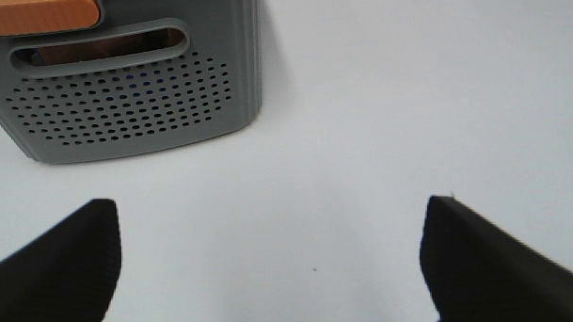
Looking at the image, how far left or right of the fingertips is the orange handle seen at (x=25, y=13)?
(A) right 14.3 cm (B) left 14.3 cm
B
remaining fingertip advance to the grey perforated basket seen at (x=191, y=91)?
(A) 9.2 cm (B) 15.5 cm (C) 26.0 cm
C
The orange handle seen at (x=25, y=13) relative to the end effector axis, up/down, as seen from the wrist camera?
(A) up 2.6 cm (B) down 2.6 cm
A
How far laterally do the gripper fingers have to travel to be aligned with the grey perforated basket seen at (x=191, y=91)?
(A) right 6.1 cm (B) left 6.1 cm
B
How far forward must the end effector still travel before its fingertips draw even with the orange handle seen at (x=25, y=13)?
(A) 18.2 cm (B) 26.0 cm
A
